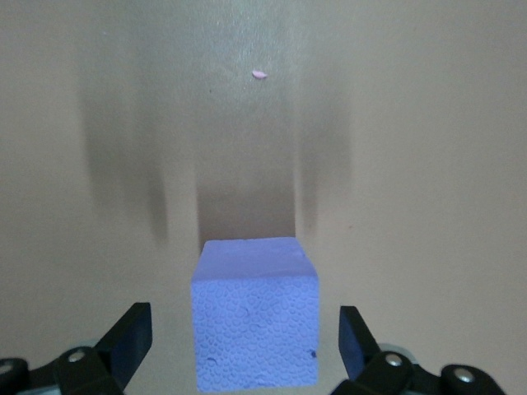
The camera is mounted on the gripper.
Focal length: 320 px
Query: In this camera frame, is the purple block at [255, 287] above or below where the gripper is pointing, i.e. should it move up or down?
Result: Up.
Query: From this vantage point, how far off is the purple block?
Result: Roughly 14.6 cm.
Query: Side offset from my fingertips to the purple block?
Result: Right by 0.6 cm.
